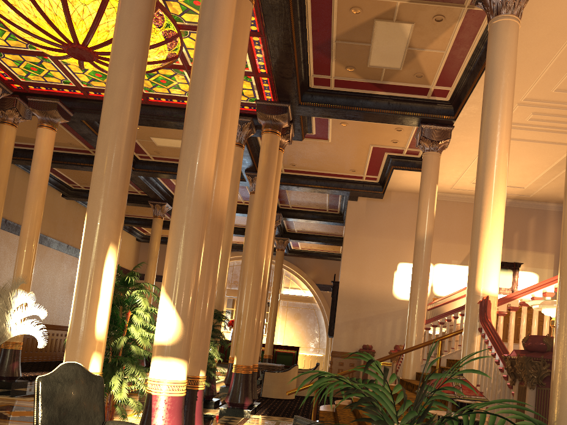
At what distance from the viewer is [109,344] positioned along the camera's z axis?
5.77m

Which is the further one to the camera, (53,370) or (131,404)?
(131,404)

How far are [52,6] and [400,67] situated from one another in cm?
531

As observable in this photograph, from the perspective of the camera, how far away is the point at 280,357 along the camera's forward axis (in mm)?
23197

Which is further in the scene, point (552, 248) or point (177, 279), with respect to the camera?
point (552, 248)

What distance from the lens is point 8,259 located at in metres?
17.1

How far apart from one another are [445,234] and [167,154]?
8.25m

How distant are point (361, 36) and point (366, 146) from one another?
14.3 ft

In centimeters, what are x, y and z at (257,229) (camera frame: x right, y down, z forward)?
(-47, 34, 1010)

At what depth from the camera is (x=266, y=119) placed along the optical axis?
10.6m

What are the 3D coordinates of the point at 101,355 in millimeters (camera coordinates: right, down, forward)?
(-1724, 1367, 5108)

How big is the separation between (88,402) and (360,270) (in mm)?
12620

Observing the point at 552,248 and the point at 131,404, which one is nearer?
the point at 131,404

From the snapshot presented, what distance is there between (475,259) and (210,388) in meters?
6.38

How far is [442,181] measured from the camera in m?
14.9

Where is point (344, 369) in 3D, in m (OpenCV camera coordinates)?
(1.82, 4.55, 14.98)

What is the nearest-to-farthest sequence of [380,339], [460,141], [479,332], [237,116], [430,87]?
1. [479,332]
2. [237,116]
3. [430,87]
4. [460,141]
5. [380,339]

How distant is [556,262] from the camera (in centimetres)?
1507

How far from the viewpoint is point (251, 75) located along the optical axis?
1025 centimetres

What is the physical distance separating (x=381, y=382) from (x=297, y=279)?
2544cm

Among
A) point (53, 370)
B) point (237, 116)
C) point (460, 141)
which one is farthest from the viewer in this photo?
point (460, 141)

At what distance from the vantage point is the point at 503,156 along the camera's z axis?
6029 millimetres

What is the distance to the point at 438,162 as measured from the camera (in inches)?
416
